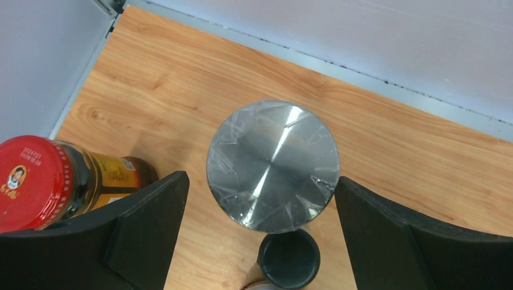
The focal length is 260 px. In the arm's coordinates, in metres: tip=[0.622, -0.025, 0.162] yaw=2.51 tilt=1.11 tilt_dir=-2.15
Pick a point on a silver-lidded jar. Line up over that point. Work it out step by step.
Silver-lidded jar: pixel (273, 161)
Going straight down, the gripper lands at: (259, 180)
Error right in the image ≈ 0.009 m
Error up in the image ≈ 0.006 m
Image right, in the arm's axes = (cos(yaw), sin(yaw)) = (cos(2.51), sin(2.51)) = (-0.807, 0.590)
Image up, in the arm's axes = (-sin(yaw), cos(yaw)) = (-0.590, -0.807)
Move = error right * image right + error up * image up = 0.009 * (-0.807, 0.590) + 0.006 * (-0.590, -0.807) = (-0.011, 0.000) m
Goal = tip + move = (0.622, -0.025) + (-0.011, 0.000) = (0.611, -0.025) m
Length of the move = sqrt((-0.011)^2 + 0.000^2) = 0.011 m
Lined up to begin with (within 0.02 m)? 0.011 < 0.02, so yes
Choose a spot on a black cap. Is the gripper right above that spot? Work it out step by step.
Black cap: pixel (289, 254)
Going straight down, the gripper lands at: (259, 180)
Error right in the image ≈ 0.017 m
Error up in the image ≈ -0.045 m
Image right, in the arm's axes = (cos(yaw), sin(yaw)) = (cos(2.51), sin(2.51)) = (-0.807, 0.590)
Image up, in the arm's axes = (-sin(yaw), cos(yaw)) = (-0.590, -0.807)
Move = error right * image right + error up * image up = 0.017 * (-0.807, 0.590) + (-0.045) * (-0.590, -0.807) = (0.013, 0.046) m
Goal = tip + move = (0.622, -0.025) + (0.013, 0.046) = (0.635, 0.021) m
Length of the move = sqrt(0.013^2 + 0.046^2) = 0.048 m
Lined up (within 0.02 m)? 0.048 >= 0.02, so no
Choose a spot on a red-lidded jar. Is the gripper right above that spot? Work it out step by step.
Red-lidded jar: pixel (61, 180)
Going straight down, the gripper lands at: (259, 180)
Error right in the image ≈ -0.131 m
Error up in the image ≈ -0.002 m
Image right, in the arm's axes = (cos(yaw), sin(yaw)) = (cos(2.51), sin(2.51)) = (-0.807, 0.590)
Image up, in the arm's axes = (-sin(yaw), cos(yaw)) = (-0.590, -0.807)
Move = error right * image right + error up * image up = -0.131 * (-0.807, 0.590) + (-0.002) * (-0.590, -0.807) = (0.107, -0.076) m
Goal = tip + move = (0.622, -0.025) + (0.107, -0.076) = (0.729, -0.101) m
Length of the move = sqrt(0.107^2 + (-0.076)^2) = 0.131 m
Lined up (within 0.02 m)? 0.131 >= 0.02, so no
